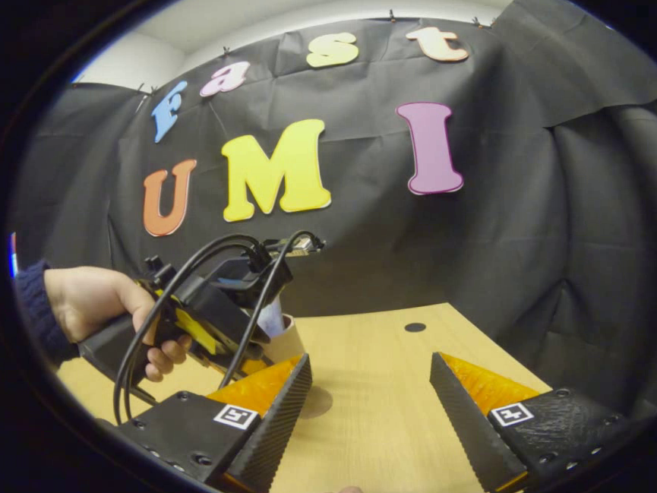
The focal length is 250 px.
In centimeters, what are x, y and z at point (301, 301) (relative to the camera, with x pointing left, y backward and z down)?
(8.4, -70.8, 18.4)

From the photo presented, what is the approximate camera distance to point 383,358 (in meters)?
0.403

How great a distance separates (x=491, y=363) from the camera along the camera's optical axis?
0.294m

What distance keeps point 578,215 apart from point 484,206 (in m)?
0.318

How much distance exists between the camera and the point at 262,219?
70.6 cm

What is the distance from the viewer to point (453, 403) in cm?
8.3

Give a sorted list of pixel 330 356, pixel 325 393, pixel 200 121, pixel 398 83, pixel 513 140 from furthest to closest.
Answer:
pixel 200 121
pixel 398 83
pixel 513 140
pixel 330 356
pixel 325 393

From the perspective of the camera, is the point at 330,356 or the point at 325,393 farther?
the point at 330,356

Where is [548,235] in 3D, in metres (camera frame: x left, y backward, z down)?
(-0.635, -0.502, -0.042)

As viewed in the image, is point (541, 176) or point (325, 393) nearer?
point (325, 393)

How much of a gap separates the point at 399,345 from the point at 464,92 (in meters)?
0.831

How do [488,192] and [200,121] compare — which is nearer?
[488,192]

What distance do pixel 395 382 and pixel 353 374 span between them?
7.7cm

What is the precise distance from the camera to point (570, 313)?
45.0 centimetres

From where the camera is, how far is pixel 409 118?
0.574 metres

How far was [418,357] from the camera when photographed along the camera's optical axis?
15.13 inches

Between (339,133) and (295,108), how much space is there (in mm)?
208

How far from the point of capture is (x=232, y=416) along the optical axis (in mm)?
62

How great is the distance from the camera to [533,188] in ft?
1.664

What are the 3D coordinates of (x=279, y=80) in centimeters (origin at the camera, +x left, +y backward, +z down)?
(21.7, -70.7, -69.4)

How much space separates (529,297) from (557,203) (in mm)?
342

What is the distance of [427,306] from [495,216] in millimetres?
352

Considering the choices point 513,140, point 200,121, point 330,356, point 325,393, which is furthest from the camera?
point 200,121
